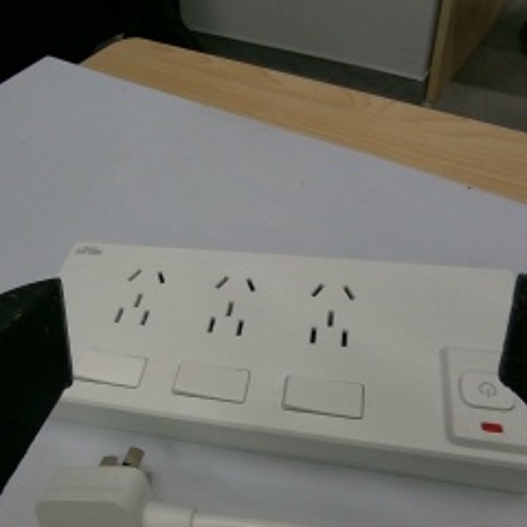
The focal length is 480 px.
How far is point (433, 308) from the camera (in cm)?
19.8
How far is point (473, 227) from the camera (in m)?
0.257
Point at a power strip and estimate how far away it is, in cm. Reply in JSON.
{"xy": [319, 359], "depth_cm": 19.1}
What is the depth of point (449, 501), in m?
0.173
